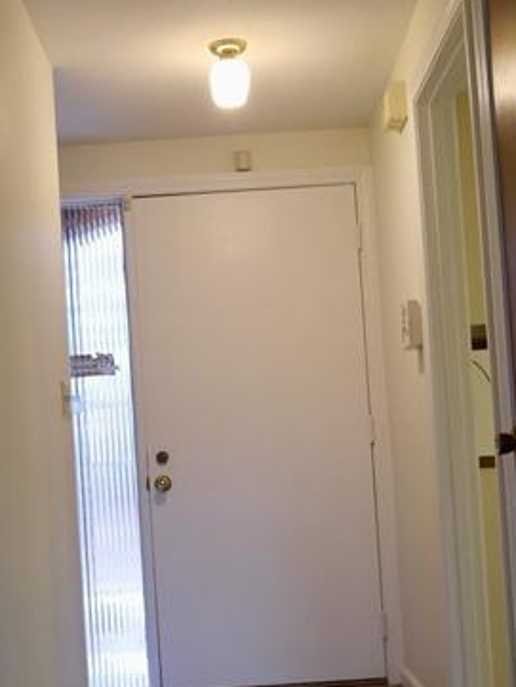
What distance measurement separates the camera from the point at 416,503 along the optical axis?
3.71 metres

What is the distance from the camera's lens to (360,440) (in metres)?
4.22

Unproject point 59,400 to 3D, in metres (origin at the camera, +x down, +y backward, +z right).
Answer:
(0.18, -3.16, -0.61)

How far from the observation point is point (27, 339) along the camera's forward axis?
2.69 meters

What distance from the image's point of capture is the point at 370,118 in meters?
4.32

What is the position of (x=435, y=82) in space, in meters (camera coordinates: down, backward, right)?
(-0.76, -3.20, 0.52)

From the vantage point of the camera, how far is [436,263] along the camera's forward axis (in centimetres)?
330

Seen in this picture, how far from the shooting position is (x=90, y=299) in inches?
168

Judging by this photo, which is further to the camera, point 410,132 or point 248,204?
point 248,204

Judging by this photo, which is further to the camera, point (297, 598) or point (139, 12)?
point (297, 598)

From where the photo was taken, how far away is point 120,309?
4273mm

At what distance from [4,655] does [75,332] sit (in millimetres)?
2258

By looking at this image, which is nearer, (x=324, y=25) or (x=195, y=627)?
(x=324, y=25)

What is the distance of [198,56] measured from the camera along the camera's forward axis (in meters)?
3.49

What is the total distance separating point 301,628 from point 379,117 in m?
2.03

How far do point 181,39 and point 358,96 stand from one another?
36.8 inches

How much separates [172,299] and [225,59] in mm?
1083

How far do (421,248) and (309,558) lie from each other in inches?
55.9

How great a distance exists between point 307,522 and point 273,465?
269mm

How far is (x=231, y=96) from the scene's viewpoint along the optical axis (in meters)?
3.42

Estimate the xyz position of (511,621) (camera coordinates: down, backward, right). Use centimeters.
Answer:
(64, -236, 58)
